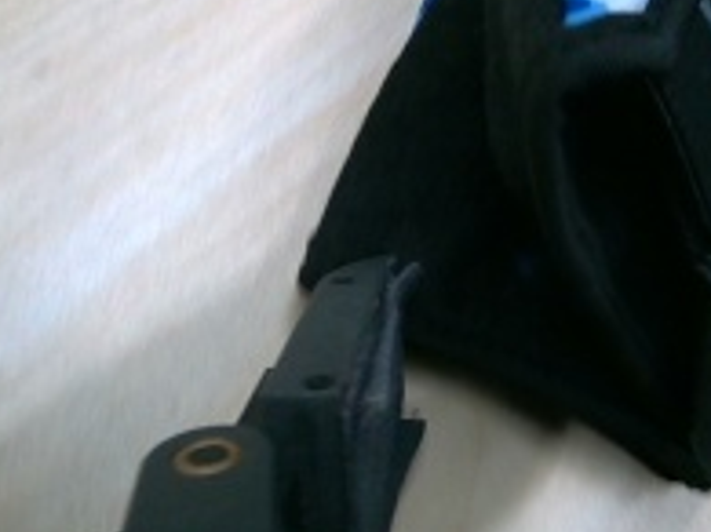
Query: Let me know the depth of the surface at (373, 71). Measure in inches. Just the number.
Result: 5.3
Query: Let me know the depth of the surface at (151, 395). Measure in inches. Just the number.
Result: 4.1
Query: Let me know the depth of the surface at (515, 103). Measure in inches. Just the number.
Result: 3.3
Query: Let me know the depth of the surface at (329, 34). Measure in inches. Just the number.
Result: 5.3
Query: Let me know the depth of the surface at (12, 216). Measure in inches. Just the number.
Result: 4.3
